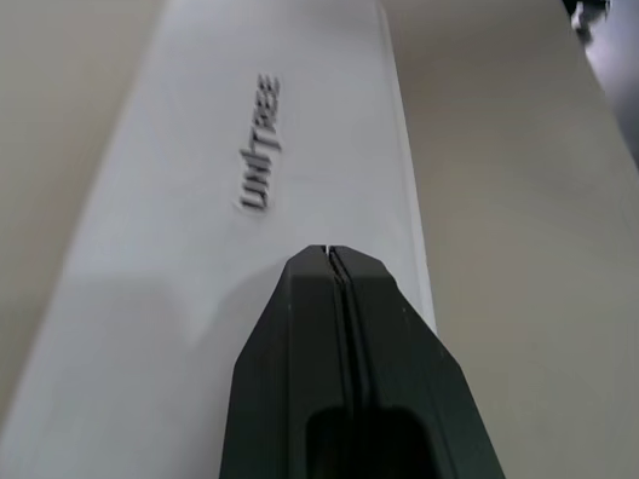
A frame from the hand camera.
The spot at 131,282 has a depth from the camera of 0.097 m.
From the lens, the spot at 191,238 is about 0.104 m away.
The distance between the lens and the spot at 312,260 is 0.082 m.
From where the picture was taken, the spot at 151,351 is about 0.090 m away.
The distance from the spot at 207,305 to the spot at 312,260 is 0.028 m.
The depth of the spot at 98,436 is 0.081 m.
